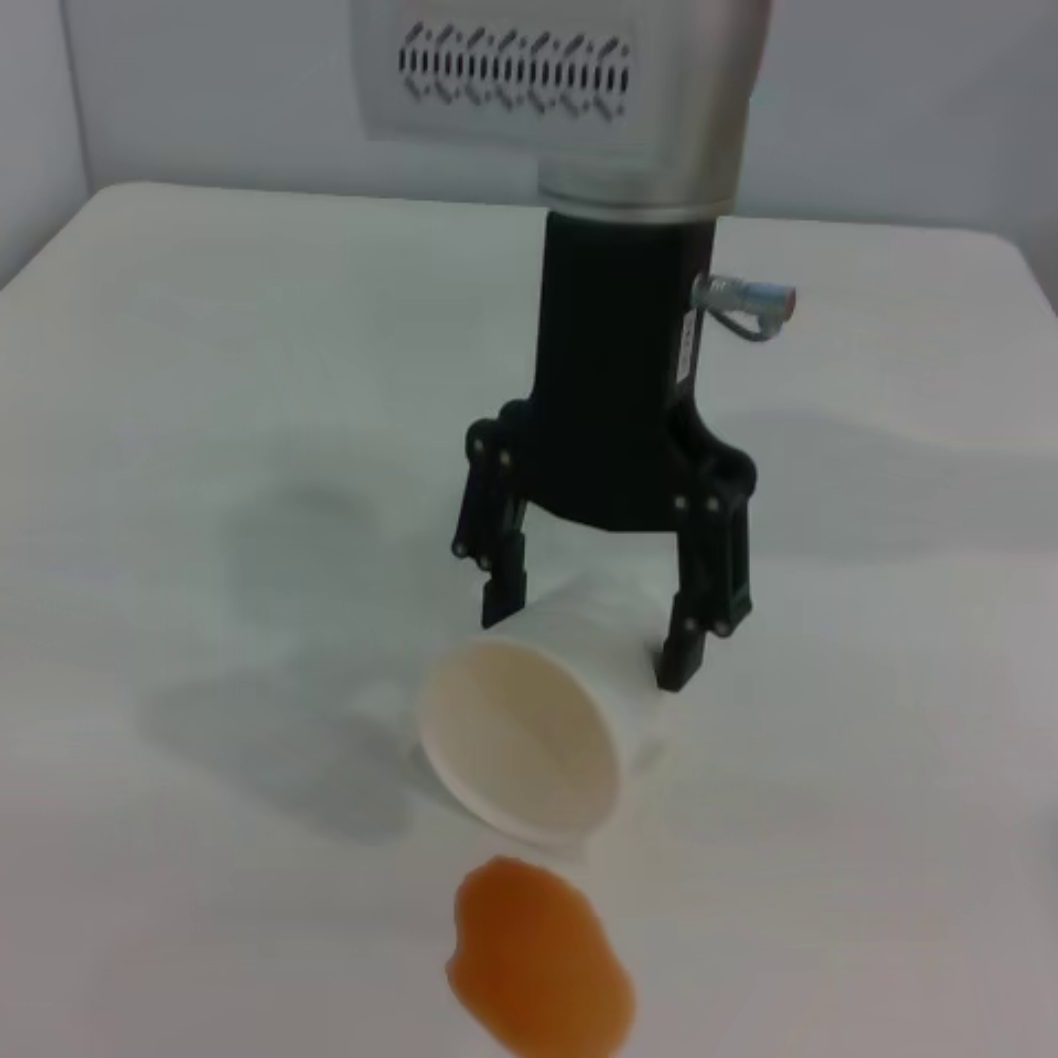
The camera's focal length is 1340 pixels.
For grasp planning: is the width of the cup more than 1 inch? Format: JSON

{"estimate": true}

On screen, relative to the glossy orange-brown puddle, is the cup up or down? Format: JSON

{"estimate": "up"}

